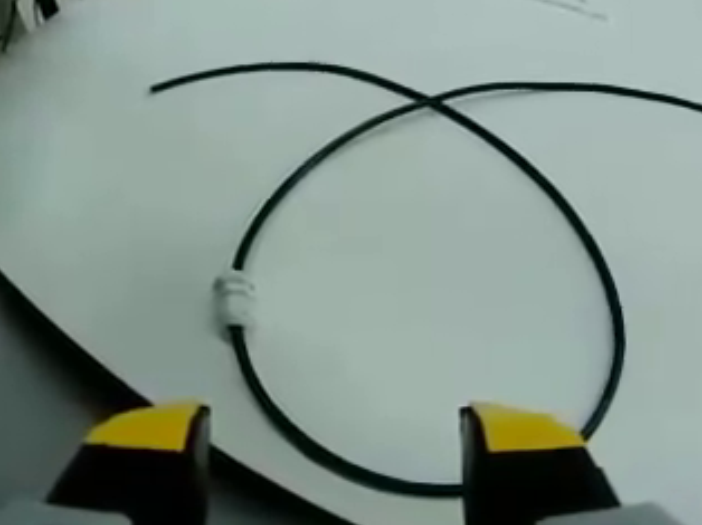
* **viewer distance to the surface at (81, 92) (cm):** 40.7
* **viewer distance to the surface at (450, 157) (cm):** 32.4
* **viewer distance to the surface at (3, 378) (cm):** 23.6
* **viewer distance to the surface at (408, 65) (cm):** 39.4
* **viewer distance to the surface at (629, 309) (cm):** 24.7
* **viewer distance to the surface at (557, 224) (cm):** 28.6
